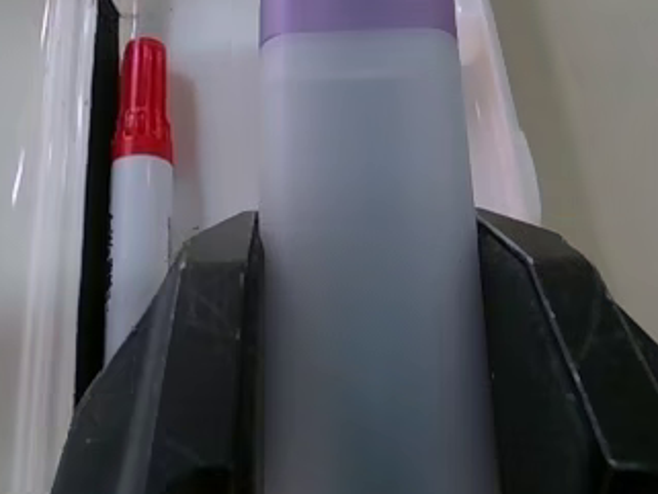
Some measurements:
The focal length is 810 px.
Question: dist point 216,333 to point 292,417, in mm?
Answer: Roughly 17 mm.

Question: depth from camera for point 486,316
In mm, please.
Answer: Approximately 90 mm.

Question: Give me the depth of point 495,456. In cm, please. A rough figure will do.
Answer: 9 cm from the camera.

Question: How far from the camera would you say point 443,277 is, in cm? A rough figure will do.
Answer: The depth is 9 cm.

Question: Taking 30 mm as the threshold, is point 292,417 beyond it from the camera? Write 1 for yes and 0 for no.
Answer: 1

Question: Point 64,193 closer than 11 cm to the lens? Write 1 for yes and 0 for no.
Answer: 0

